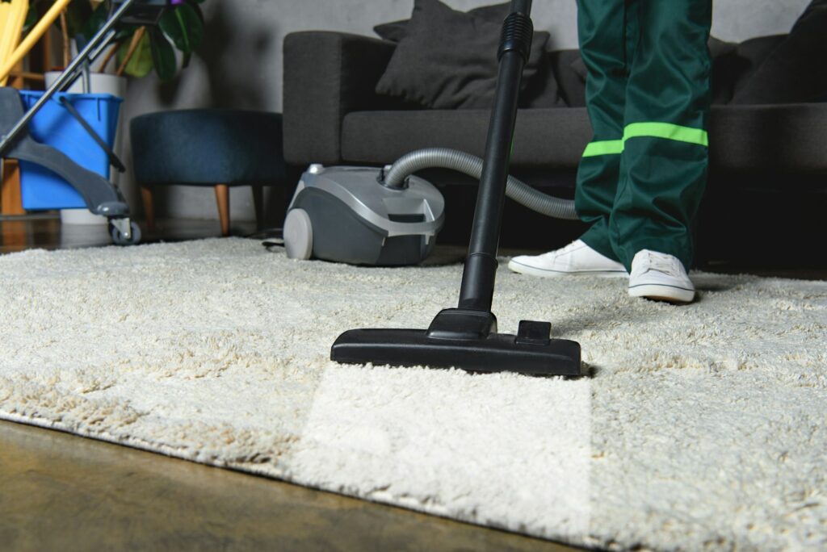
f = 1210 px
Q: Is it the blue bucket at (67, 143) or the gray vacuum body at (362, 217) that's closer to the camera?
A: The gray vacuum body.
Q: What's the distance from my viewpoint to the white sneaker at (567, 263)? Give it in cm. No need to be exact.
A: About 240 centimeters.
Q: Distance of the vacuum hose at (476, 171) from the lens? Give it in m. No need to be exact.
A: About 2.46 meters.
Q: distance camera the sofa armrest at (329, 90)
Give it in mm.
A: About 3136 millimeters.
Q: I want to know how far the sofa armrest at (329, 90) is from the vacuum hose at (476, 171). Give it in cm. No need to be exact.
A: About 81 centimeters.
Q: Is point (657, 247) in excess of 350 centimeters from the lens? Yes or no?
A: No.
